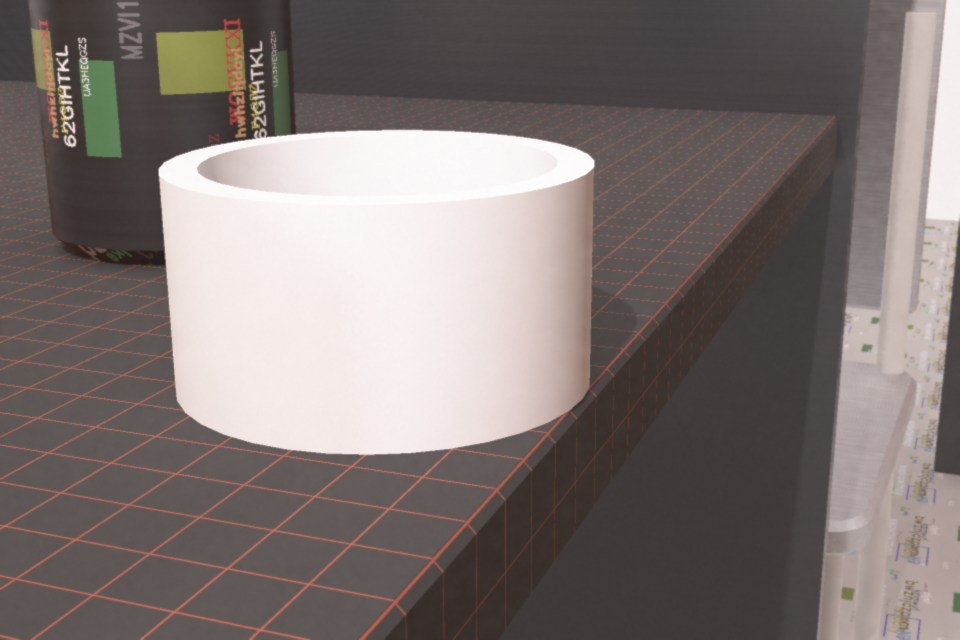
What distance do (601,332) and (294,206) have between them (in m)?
0.109

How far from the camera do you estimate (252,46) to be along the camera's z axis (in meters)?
0.376

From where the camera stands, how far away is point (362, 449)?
0.243 metres

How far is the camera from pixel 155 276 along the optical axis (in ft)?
1.223

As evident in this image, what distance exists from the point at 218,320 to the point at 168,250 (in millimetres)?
23

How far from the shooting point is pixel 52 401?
273 millimetres

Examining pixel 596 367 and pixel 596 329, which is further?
pixel 596 329

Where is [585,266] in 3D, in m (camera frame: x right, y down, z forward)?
(0.022, -0.011, 0.265)

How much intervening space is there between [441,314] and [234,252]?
40 mm

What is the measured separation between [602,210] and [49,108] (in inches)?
7.45

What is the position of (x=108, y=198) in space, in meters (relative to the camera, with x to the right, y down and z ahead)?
(-0.108, -0.035, 0.374)

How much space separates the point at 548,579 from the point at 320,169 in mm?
571

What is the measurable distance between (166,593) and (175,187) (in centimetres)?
8.8

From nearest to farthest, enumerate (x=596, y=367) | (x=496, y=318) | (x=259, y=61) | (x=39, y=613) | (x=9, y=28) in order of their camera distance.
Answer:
(x=39, y=613)
(x=496, y=318)
(x=596, y=367)
(x=259, y=61)
(x=9, y=28)

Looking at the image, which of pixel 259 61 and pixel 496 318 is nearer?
pixel 496 318

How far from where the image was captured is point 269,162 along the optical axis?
300 mm

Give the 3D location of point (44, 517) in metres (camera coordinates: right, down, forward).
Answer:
(-0.074, 0.033, 0.218)

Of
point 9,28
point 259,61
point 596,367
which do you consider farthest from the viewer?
point 9,28

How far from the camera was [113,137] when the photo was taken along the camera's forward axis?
36.9cm

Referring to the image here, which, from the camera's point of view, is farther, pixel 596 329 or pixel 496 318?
pixel 596 329

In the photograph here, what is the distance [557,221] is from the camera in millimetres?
250

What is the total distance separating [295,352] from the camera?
240 millimetres

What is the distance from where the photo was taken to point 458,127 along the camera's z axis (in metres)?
0.658
